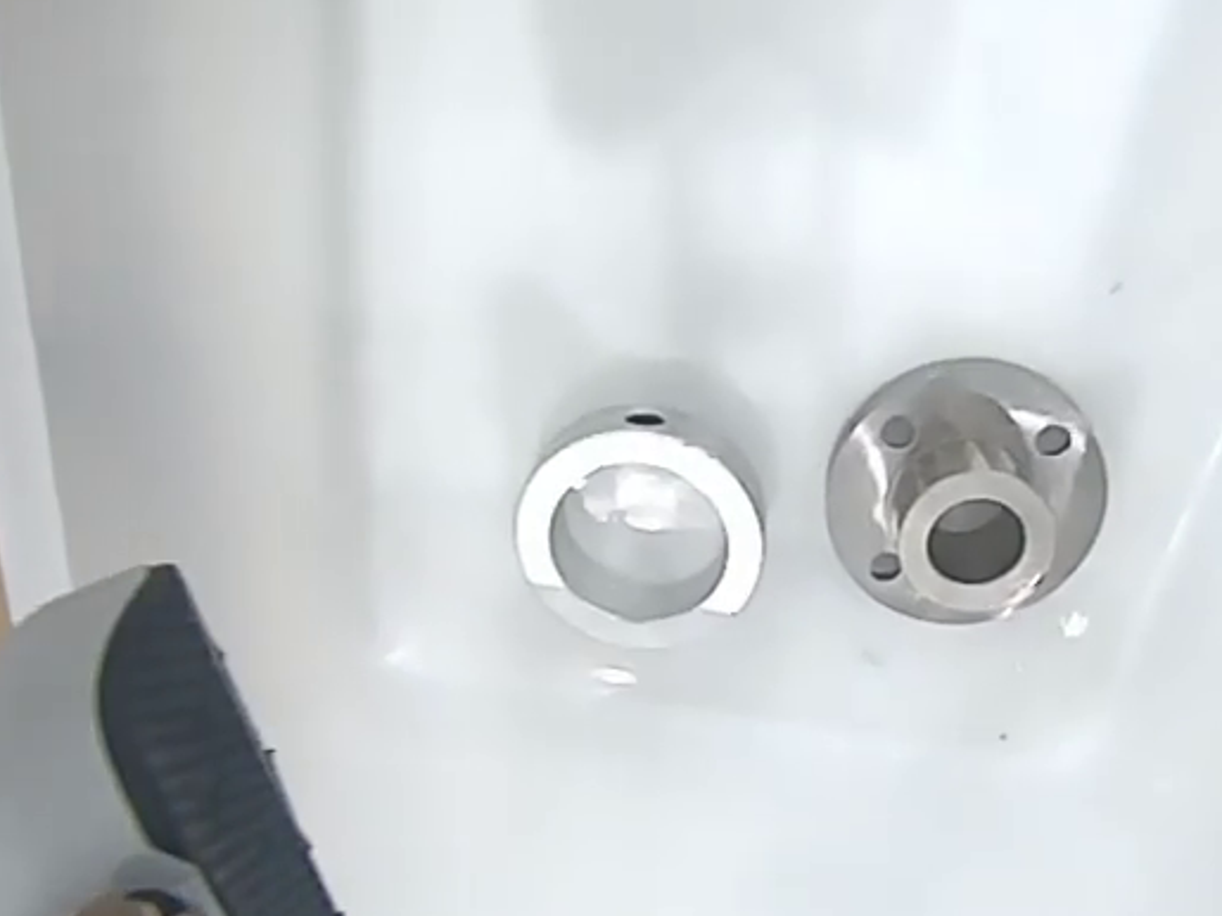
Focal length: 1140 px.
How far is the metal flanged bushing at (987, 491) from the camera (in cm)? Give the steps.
True span ≈ 5.4 cm
Edge pixels: (826, 491), (1104, 491)
Span in the image = 1104 − 826 = 278 px
Depth = focal length × true span ÷ span in the image = 1140 × 5.4 ÷ 278 = 22.1 cm
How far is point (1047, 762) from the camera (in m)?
0.272
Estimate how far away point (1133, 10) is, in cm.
18.8
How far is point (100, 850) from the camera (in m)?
0.079
